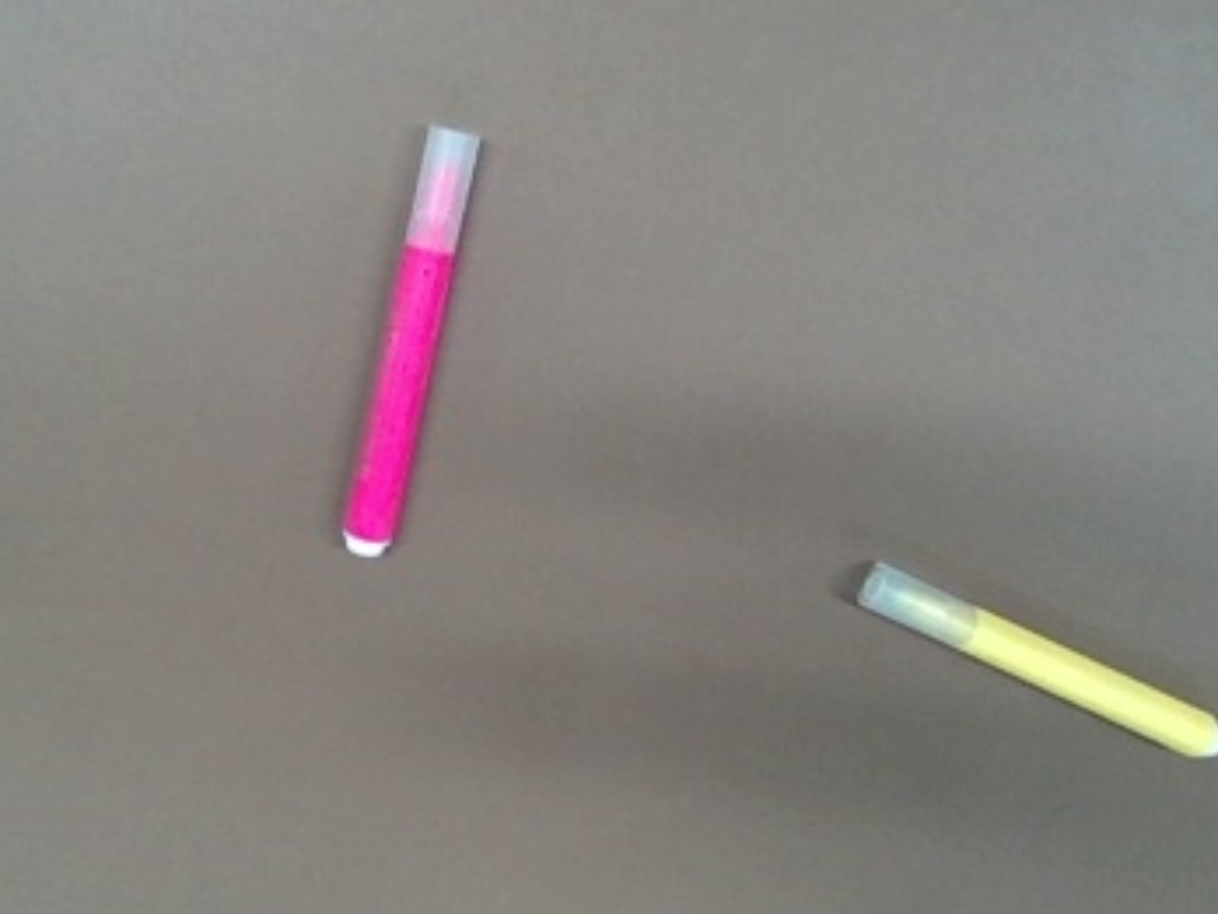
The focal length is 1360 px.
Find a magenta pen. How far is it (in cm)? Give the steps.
Location: (446, 176)
Edge pixels: (364, 556), (457, 132)
Span in the image = √((457 − 364)² + (556 − 132)²) = 434 px
Actual span ≈ 13.1 cm
Depth = focal length × actual span ÷ span in the image = 1360 × 13.1 ÷ 434 = 41.1 cm
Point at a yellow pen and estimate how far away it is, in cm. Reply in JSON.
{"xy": [887, 593], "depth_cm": 43.5}
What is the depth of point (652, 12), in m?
0.40
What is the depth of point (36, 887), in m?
0.46
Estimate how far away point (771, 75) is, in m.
0.40
